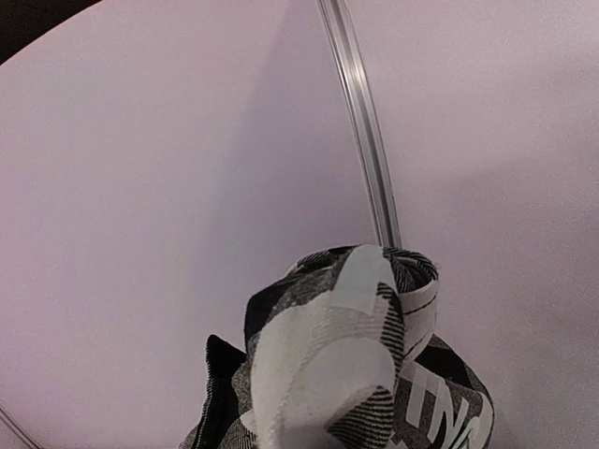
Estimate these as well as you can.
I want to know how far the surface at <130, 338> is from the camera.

0.533 metres

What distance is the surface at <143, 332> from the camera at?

0.531 metres

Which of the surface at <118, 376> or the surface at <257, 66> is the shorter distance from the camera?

The surface at <257, 66>

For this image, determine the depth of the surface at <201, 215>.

0.475 metres

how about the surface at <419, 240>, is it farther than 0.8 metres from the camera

No

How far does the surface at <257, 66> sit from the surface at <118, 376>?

0.665 metres

